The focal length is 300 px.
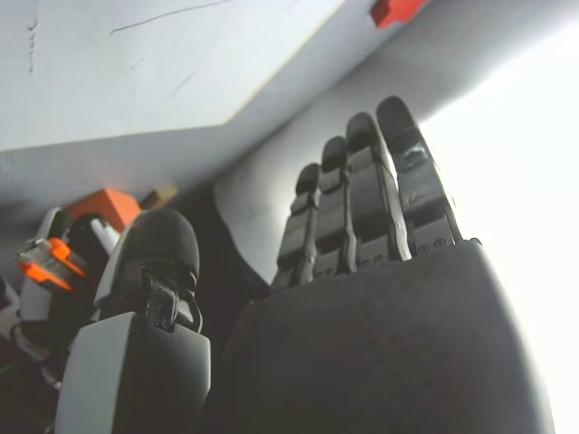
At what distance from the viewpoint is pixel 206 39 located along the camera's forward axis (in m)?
0.17

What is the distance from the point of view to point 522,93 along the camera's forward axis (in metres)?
0.31

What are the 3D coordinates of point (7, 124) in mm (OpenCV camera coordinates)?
(-159, -56, 152)

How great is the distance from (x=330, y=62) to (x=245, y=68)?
0.12m

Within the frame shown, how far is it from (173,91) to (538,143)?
14.22 inches

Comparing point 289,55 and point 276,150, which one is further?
point 276,150

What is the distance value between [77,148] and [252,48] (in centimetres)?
14.5

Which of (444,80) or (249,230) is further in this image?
(249,230)

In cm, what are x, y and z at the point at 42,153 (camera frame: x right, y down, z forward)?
(-17.9, -5.2, 19.6)

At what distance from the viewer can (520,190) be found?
0.35 m

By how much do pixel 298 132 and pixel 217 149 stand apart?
121 mm

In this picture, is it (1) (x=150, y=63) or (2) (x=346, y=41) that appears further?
(2) (x=346, y=41)

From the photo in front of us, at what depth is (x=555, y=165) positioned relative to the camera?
320mm

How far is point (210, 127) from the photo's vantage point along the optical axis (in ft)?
0.99

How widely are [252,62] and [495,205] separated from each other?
328 mm

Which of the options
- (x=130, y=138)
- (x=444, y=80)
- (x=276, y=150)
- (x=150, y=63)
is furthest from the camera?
(x=276, y=150)

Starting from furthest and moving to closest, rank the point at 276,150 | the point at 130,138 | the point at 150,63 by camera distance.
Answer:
the point at 276,150 > the point at 130,138 > the point at 150,63

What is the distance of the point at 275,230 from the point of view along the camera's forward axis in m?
0.51

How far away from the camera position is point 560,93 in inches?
11.49

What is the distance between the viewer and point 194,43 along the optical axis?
17.2 cm

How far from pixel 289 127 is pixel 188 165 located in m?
0.15

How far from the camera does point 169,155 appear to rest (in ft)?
1.05

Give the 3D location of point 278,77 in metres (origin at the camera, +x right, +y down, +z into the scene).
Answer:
(-0.029, -0.143, 0.277)
